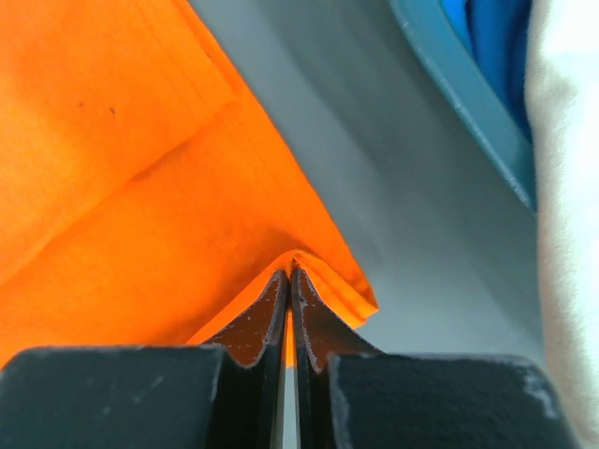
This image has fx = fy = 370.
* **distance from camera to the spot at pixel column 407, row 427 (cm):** 3.0
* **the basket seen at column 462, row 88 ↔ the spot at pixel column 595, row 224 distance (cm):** 5.1
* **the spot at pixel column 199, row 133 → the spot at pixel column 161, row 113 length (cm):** 1.8
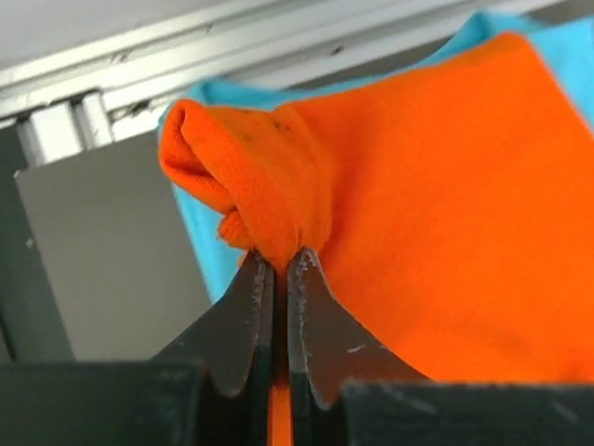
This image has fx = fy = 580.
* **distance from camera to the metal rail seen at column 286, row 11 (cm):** 34.6
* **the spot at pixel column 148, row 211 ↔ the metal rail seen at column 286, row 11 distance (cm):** 14.9
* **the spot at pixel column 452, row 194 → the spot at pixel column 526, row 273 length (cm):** 4.4
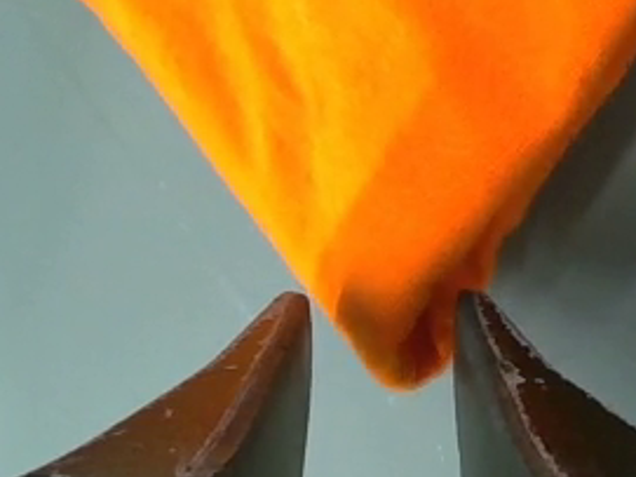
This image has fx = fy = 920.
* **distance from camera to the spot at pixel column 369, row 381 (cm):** 19.1
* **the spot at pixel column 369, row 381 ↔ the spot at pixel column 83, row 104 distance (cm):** 11.2
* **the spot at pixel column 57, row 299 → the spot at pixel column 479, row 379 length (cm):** 19.5
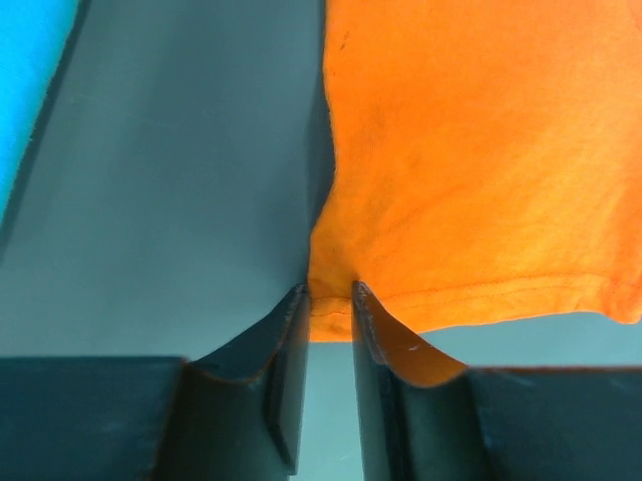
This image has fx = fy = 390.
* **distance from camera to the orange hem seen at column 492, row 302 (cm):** 17.3
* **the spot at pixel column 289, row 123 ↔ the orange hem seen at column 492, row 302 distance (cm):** 11.7
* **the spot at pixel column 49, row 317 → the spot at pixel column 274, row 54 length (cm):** 11.4
